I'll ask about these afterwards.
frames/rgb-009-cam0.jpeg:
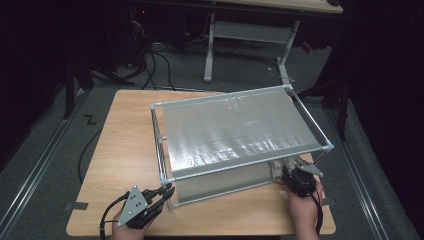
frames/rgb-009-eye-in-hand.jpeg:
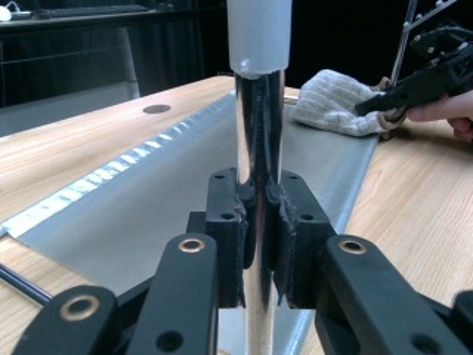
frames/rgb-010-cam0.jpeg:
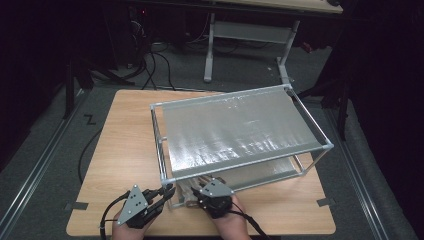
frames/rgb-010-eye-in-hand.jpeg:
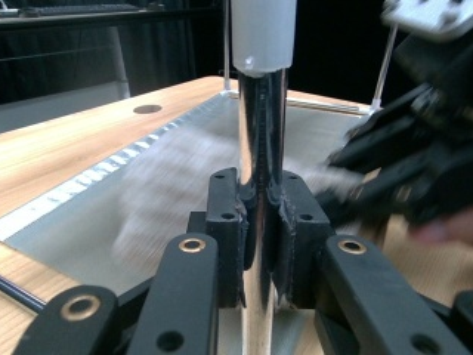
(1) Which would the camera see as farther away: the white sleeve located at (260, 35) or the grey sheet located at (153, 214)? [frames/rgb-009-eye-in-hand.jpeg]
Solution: The grey sheet
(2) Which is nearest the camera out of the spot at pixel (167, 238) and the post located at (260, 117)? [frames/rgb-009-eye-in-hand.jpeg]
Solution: The post located at (260, 117)
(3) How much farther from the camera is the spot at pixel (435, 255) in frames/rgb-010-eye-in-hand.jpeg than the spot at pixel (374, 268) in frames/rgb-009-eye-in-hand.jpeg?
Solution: 18.8 cm
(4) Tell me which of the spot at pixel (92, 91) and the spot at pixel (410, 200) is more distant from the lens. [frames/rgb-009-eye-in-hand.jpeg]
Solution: The spot at pixel (92, 91)
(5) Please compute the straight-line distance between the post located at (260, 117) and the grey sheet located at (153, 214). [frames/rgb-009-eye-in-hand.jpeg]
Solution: Roughly 23.5 cm
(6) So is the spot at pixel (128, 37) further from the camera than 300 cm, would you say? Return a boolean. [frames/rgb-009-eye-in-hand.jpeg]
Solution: False
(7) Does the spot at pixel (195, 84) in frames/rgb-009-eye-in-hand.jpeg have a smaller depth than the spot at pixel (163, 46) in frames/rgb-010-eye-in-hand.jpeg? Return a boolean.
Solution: True
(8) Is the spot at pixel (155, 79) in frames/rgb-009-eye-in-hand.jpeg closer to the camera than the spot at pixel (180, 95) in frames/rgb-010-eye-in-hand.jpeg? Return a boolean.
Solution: False
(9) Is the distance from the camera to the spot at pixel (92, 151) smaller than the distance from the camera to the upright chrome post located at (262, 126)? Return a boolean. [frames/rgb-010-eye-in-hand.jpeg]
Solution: False
